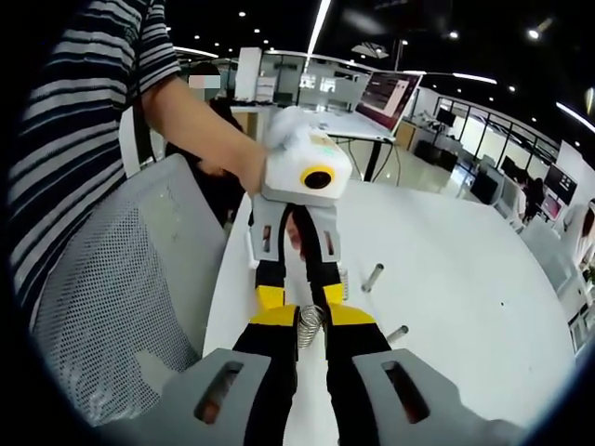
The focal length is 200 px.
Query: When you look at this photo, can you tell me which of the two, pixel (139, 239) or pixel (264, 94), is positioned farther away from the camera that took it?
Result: Pixel (264, 94) is farther.
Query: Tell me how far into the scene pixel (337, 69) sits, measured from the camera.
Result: The depth is 410.9 centimeters.
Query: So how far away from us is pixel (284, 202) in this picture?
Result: I'd estimate 18.7 centimeters.
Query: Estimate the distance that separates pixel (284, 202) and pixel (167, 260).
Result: Roughly 16.4 centimeters.
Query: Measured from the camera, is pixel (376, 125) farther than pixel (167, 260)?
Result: yes
